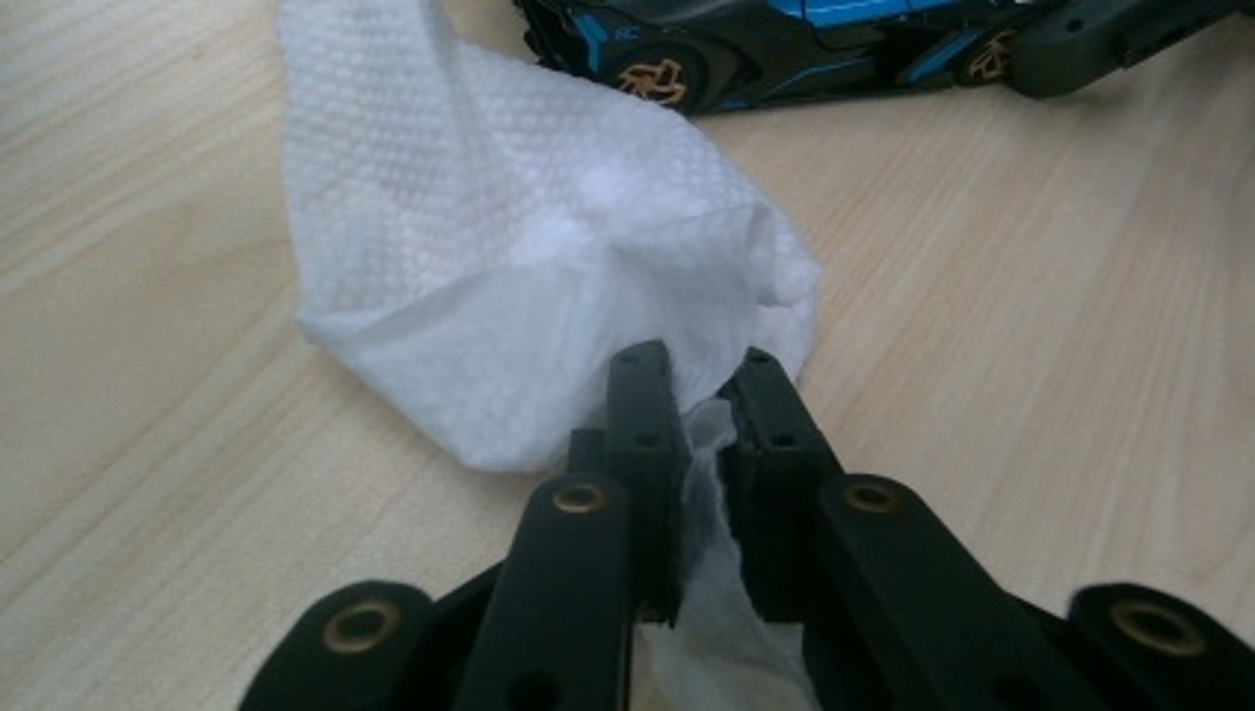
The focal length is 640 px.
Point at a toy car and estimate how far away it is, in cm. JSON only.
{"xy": [708, 54], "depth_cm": 12.9}
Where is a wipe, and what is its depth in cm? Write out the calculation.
Location: (534, 229)
Edges: (294, 235), (794, 235)
Apparent span = 794 - 294 = 500 px
True span ≈ 7.9 cm
Distance = focal length * true span / apparent span = 640 * 7.9 / 500 = 10.1 cm
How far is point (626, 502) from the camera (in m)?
0.064
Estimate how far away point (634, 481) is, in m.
0.071
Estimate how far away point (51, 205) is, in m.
0.116
